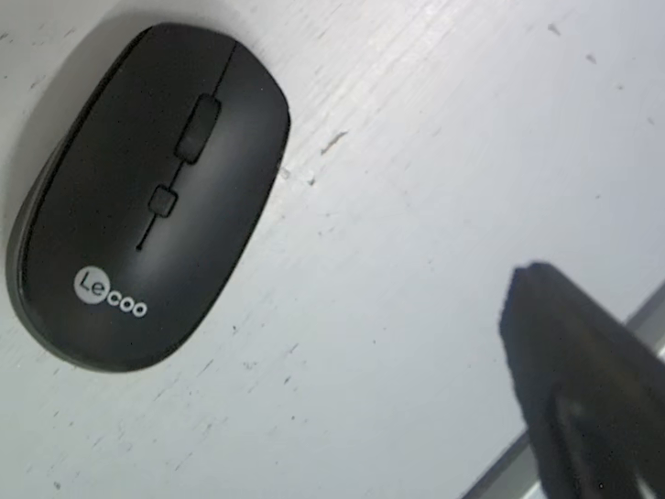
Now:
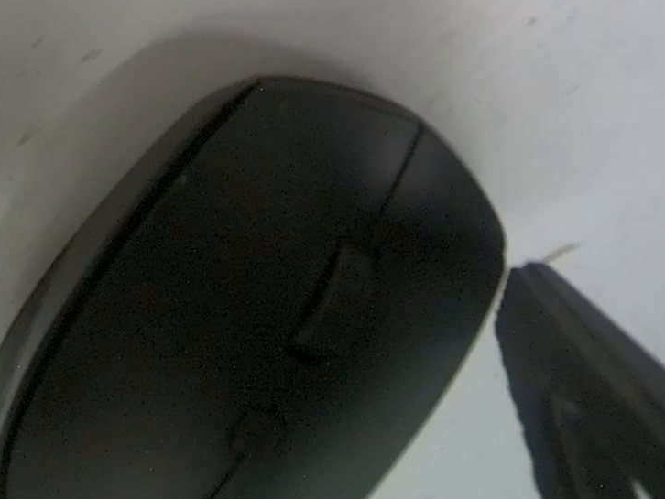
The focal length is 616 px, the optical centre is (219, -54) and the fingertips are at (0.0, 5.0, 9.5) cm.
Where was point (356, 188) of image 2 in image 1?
[206, 69]
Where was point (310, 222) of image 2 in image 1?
[183, 89]
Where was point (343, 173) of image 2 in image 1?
[197, 63]
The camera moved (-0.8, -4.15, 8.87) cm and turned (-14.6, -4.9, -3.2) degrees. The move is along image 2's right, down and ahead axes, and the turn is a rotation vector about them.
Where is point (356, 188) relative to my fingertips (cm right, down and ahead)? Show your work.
In image 1: (206, 69)
Lens distortion: small
Without the rotation = (206, 69) rotated by (14.6, 4.9, 3.2) degrees = (256, -89)
Parallax in y = -89 - 188 = -277 px
Pixels from centre = -89 - (-54) = -35 px
Depth = (focal length * move down - pixels from centre * move ahead) / parallax = (616 * (-4.15) - (-35) * 8.87) / (-277) = (-2556.4 - (-310.45)) / (-277) = -2245.95 / (-277) = 8.1 cm
Right of the camera ≈ 1.8 cm
Down from the camera ≈ 3.0 cm
From the fingertips = (right, down, depth) - fingertips = (1.8, 3.0, 8.1) - (0.0, 5.0, 9.5) = (1.8, -2.0, -1.4) cm
Between the fingers? no
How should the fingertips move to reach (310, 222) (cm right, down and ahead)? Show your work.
In image 1: (183, 89)
Lens distortion: small
Without the rotation = (183, 89) rotated by (14.6, 4.9, 3.2) degrees = (233, -71)
Parallax in y = -71 - 222 = -293 px
Pixels from centre = -71 - (-54) = -17 px
Depth = (focal length * move down - pixels from centre * move ahead) / parallax = (616 * (-4.15) - (-17) * 8.87) / (-293) = (-2556.4 - (-150.79)) / (-293) = -2405.61 / (-293) = 8.2 cm
Right of the camera ≈ 1.2 cm
Down from the camera ≈ 3.5 cm
From the fingertips = (right, down, depth) - fingertips = (1.2, 3.5, 8.2) - (0.0, 5.0, 9.5) = (1.2, -1.5, -1.3) cm
Between the fingers? no
